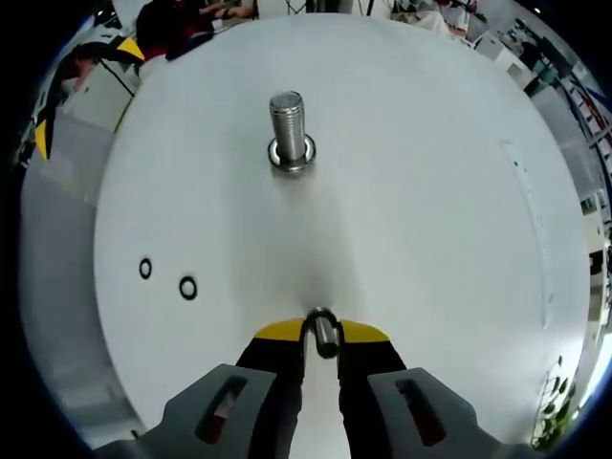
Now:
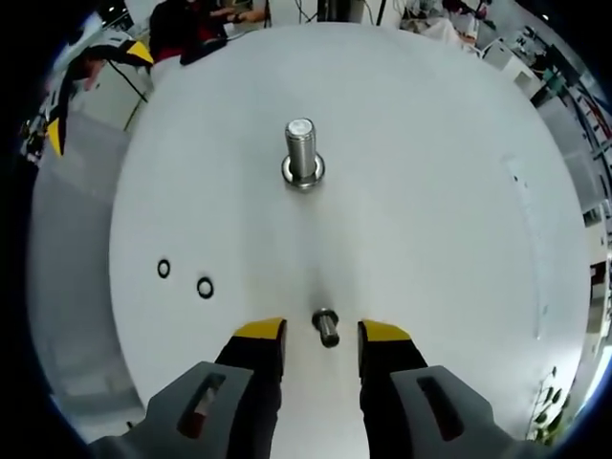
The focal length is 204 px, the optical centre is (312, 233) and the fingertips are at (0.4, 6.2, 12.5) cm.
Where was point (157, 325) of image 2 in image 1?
[142, 330]
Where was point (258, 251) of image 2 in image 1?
[244, 246]
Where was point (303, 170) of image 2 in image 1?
[292, 152]
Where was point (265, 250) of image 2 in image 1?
[251, 243]
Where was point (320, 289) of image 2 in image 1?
[314, 286]
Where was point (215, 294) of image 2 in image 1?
[199, 295]
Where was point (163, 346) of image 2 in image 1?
[150, 352]
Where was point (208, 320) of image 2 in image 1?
[193, 323]
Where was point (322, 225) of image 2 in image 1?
[314, 213]
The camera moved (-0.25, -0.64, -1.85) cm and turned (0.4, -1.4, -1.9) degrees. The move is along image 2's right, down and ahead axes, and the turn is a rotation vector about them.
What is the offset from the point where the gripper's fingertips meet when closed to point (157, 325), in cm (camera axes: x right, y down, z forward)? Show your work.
Match in image 1: (142, 330)
Lens distortion: too large to triangulate
Depth ≈ 14.5 cm
Right of the camera ≈ -15.7 cm
Down from the camera ≈ 9.3 cm
Offset = (right, down, depth) - fingertips = (-15.7, 9.3, 14.5) - (0.4, 6.2, 12.5) = (-16.1, 3.1, 2.0) cm
Between the fingers? no
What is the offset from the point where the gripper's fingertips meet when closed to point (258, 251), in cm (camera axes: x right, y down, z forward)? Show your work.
Match in image 1: (244, 246)
Lens distortion: small
Without the rotation = (244, 246) rotated by (-0.4, 1.4, 1.9) degrees = (249, 245)
Disparity in x = 249 - 258 = -9 px, too small to triangulate
Depth ≈ 16.3 cm
Right of the camera ≈ -4.5 cm
Down from the camera ≈ 1.5 cm
Offset = (right, down, depth) - fingertips = (-4.5, 1.5, 16.3) - (0.4, 6.2, 12.5) = (-4.9, -4.7, 3.8) cm
Between the fingers? no
